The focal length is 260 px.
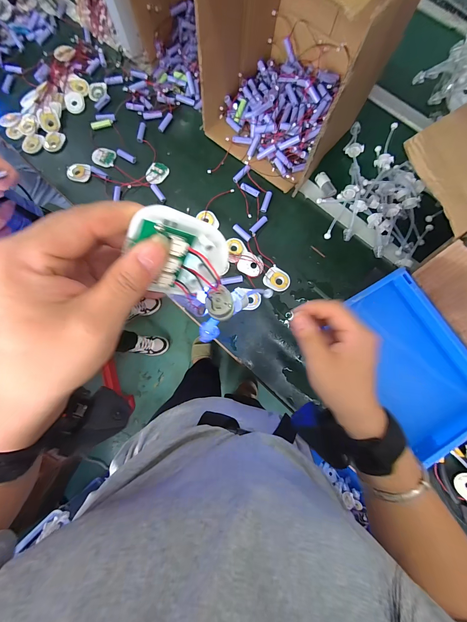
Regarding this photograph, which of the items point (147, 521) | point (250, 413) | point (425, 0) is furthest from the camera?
point (425, 0)

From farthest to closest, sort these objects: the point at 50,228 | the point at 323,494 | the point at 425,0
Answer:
the point at 425,0, the point at 323,494, the point at 50,228

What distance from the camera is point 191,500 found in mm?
180

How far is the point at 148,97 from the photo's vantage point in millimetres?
715

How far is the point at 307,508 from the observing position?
0.196 meters

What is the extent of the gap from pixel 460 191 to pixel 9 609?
0.706 m

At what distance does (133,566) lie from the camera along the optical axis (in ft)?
0.472

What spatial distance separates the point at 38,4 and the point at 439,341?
4.645ft

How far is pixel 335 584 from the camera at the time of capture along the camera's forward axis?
15.2cm

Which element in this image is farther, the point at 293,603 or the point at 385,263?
the point at 385,263

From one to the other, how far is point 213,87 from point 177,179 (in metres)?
0.212

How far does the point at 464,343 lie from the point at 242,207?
548 millimetres

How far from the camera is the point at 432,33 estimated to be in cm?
77.3

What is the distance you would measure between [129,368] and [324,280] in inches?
43.85

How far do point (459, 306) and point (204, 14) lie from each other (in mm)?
701

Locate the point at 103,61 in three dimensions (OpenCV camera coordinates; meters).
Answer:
(-0.375, -0.724, 0.758)

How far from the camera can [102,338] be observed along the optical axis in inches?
4.63

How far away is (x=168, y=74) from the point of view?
0.727 m

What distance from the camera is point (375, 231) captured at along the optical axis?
2.035 feet

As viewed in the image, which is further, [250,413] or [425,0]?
[425,0]

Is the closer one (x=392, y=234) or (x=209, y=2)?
(x=209, y=2)

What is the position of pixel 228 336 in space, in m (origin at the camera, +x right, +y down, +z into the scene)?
(-0.012, 0.057, 0.584)

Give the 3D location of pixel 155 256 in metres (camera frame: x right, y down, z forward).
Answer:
(-0.038, -0.027, 0.128)
